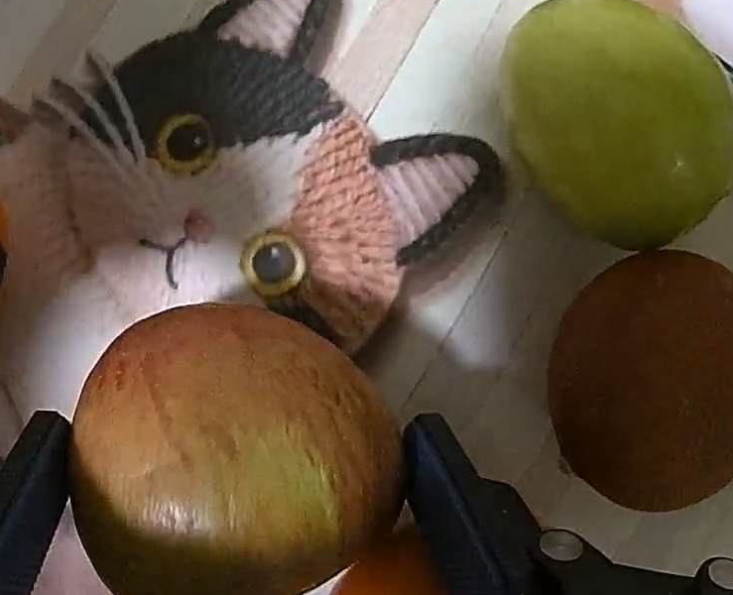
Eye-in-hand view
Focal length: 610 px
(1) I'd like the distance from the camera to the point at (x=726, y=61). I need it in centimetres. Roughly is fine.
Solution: around 13 cm
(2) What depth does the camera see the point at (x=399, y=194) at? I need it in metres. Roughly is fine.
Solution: around 0.15 m
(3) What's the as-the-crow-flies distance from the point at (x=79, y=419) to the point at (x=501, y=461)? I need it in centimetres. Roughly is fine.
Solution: around 10 cm
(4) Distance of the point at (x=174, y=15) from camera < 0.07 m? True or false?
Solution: false
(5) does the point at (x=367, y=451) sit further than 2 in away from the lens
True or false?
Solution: true
